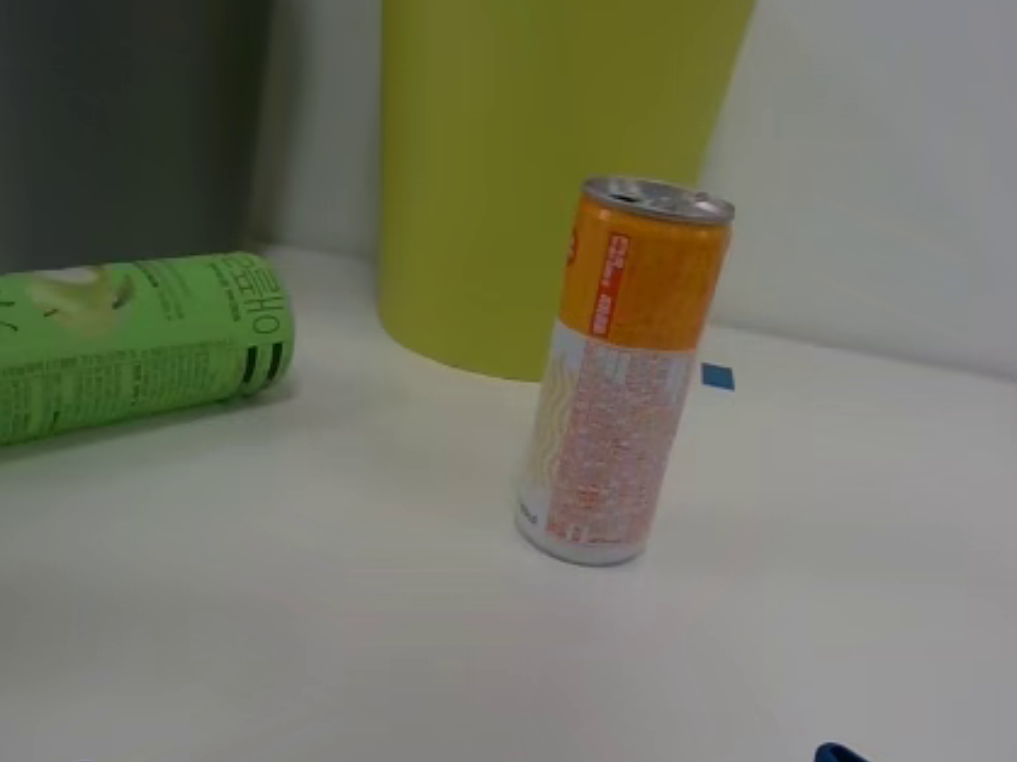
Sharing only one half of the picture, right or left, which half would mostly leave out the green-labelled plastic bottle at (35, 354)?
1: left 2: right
2
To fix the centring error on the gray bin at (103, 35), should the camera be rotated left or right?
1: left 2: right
1
